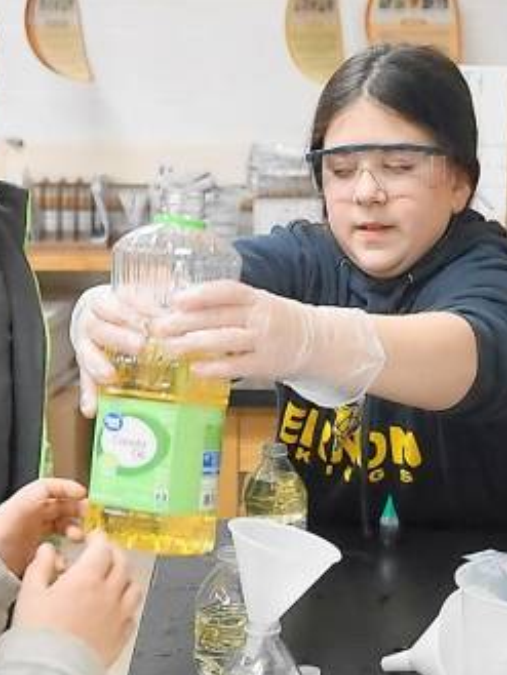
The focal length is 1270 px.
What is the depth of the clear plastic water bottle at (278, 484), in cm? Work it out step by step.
Edges: (276, 440), (276, 520)
Physical span: about 9.8 cm
Span in the image = 520 - 440 = 80 px
Depth = focal length * physical span / span in the image = 1270 * 9.8 / 80 = 155.6 cm
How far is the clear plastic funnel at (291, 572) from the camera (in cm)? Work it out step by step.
Edges: (235, 558), (341, 558)
Physical span: about 9.6 cm
Span in the image = 341 - 235 = 106 px
Depth = focal length * physical span / span in the image = 1270 * 9.6 / 106 = 115.0 cm
